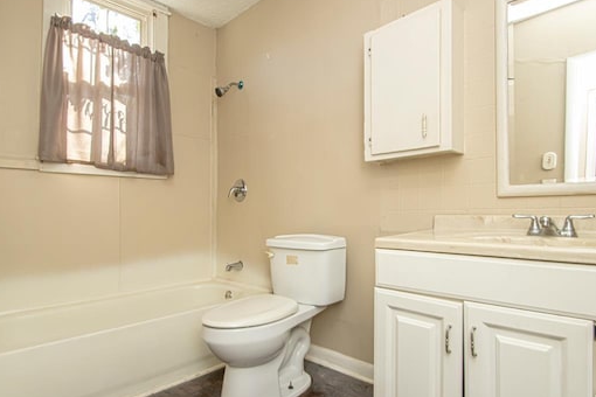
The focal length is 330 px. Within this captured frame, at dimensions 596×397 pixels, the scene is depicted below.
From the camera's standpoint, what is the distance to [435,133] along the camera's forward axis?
54.4 inches

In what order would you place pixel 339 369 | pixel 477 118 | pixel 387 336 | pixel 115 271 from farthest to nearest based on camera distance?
1. pixel 115 271
2. pixel 339 369
3. pixel 477 118
4. pixel 387 336

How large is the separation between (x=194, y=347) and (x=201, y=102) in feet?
6.04

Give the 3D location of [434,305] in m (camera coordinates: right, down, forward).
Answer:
(0.43, 0.34, 1.02)

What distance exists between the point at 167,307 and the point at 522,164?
7.50ft

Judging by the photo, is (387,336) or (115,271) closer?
(387,336)

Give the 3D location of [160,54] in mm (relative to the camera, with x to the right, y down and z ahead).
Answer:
(-969, -1018, 2411)

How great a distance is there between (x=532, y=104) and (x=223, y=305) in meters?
1.62

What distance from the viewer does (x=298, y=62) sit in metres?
2.15

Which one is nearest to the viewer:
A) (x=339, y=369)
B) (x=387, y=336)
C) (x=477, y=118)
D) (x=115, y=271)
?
(x=387, y=336)

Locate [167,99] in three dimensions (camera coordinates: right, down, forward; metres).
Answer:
(-0.94, -0.71, 2.44)

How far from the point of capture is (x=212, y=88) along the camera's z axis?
2771mm

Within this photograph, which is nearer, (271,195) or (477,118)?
(477,118)

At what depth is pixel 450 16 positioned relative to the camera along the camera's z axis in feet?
4.49

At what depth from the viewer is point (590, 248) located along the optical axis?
79 centimetres

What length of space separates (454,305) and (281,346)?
838 millimetres

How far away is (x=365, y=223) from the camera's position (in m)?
1.77

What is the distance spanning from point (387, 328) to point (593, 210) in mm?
833

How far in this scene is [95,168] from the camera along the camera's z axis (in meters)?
2.13

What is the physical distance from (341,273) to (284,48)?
59.8 inches

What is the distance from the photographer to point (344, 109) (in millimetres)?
1880

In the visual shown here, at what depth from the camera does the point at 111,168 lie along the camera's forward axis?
2.17 metres

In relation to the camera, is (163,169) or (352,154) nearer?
(352,154)
